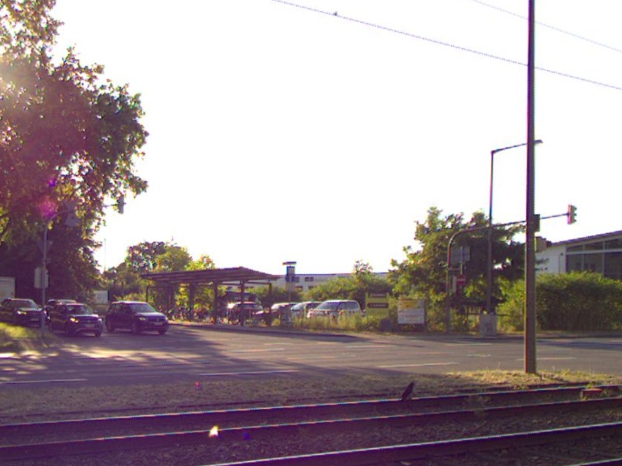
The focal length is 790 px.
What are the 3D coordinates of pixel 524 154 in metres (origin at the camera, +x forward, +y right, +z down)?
(19.45, 4.64, -1.65)

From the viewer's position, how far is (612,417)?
11292 millimetres

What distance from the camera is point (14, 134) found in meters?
42.4

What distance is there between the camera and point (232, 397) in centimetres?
1225

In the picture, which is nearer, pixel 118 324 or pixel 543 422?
pixel 543 422

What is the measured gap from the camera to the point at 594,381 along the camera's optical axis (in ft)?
54.1

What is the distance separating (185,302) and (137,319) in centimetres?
1657

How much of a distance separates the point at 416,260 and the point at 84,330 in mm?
20596

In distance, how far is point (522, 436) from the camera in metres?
9.91

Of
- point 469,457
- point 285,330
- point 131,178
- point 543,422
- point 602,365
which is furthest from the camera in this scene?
point 131,178

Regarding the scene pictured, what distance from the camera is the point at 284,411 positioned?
10.4 metres

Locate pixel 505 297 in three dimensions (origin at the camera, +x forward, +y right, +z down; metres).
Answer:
(55.57, 12.33, 4.16)

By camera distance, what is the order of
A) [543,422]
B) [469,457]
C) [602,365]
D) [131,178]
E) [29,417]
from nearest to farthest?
1. [469,457]
2. [29,417]
3. [543,422]
4. [602,365]
5. [131,178]

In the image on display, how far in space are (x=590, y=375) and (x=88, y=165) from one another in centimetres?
2784

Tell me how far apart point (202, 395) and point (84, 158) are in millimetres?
30069

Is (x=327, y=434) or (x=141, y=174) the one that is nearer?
(x=327, y=434)

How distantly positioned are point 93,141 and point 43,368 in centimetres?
2338

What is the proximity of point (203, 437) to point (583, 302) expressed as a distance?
168ft

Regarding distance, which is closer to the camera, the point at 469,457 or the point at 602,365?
the point at 469,457

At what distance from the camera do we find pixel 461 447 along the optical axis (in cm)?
910

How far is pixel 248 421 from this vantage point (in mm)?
10787

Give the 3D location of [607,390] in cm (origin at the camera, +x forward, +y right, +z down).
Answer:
(1468, 492, 261)

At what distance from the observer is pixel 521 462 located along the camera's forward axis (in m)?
8.40
